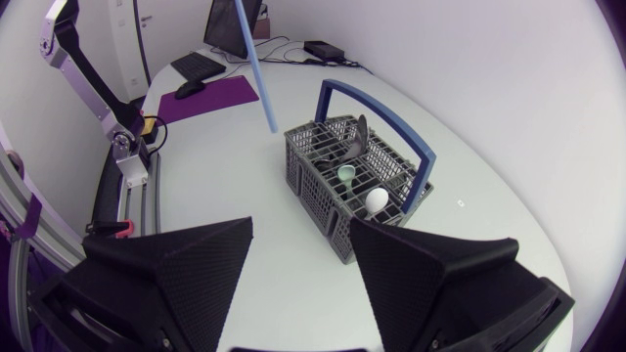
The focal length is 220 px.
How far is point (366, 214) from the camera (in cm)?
26.9
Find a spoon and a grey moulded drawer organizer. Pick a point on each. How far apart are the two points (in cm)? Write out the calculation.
Spoon: pixel (377, 198), depth ~ 25.0 cm
Grey moulded drawer organizer: pixel (320, 140), depth ~ 37.5 cm
Difference in the image plane ~ 10.0 cm
Depth difference = 37.5 - 25.0 = 12.5 cm
Straight-line distance = sqrt(difference in the image plane**2 + depth difference**2) = sqrt(10.0**2 + 12.5**2) = 16.0 cm
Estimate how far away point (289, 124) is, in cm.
59.8
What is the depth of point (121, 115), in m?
0.306
